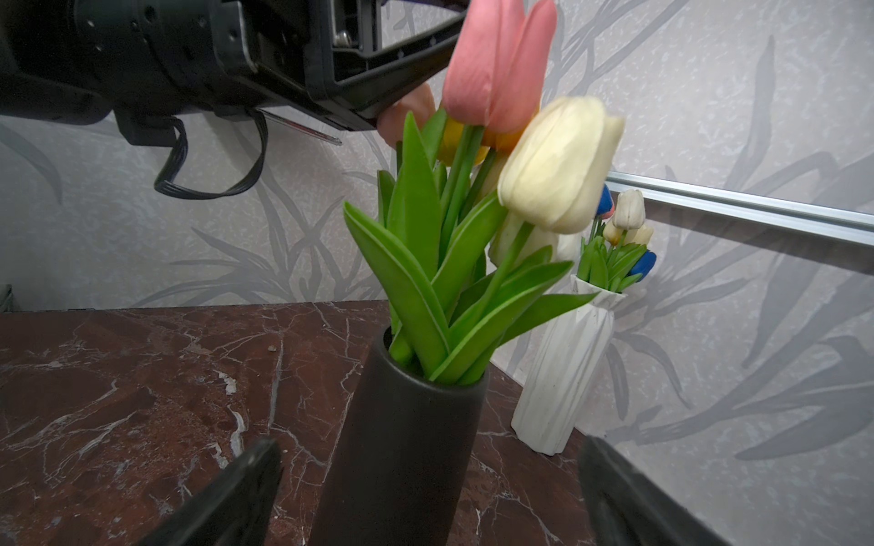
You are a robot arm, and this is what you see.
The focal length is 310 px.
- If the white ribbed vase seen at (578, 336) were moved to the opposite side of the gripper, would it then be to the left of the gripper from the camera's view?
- yes
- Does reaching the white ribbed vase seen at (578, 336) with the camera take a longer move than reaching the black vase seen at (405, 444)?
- yes
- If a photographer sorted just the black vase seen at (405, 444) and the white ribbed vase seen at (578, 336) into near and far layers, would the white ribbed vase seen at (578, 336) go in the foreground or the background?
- the background
